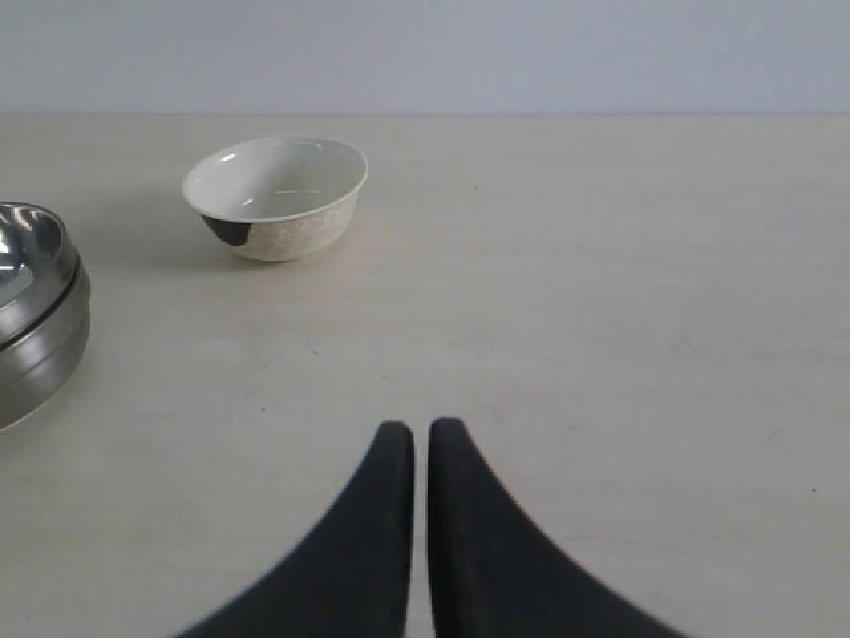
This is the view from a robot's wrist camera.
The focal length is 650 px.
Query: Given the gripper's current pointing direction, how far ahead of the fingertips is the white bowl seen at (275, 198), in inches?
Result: 16in.
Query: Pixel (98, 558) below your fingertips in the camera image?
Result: Yes.
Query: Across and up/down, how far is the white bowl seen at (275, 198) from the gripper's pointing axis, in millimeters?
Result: Left by 108mm / down by 36mm.
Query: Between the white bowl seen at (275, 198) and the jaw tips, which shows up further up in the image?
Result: The white bowl seen at (275, 198).
